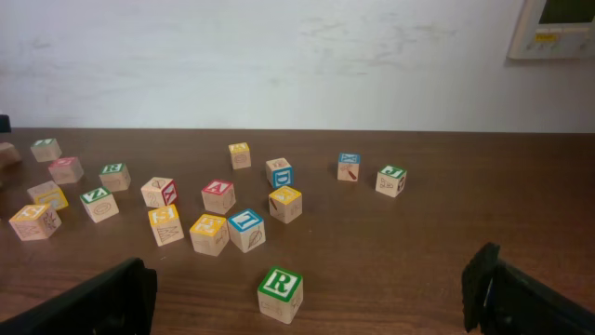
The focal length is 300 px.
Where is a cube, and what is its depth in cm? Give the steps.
Position in the image: (280, 292)
Edge pixels: (270, 316), (290, 271)
Apparent size = √((290 − 270)² + (316 − 271)²) = 49 px
Actual size ≈ 4.1 cm
Distance = focal length × actual size / apparent size = 300 × 4.1 / 49 = 25.1 cm
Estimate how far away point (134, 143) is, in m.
0.596
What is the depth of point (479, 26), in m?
0.509
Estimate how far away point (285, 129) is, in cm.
63.4
